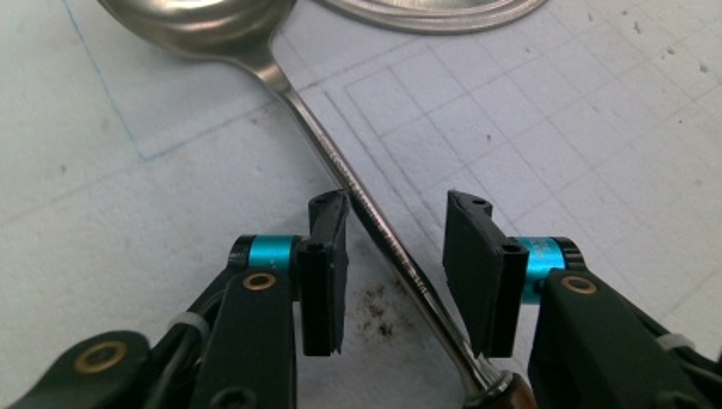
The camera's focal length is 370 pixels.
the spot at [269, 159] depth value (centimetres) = 12.0
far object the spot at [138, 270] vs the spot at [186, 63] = spot at [186, 63]
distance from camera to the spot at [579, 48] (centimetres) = 15.0
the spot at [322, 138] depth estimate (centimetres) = 12.2
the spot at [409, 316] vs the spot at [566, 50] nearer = spot at [409, 316]
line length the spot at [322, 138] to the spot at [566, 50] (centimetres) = 10.8
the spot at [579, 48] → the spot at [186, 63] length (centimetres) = 15.4
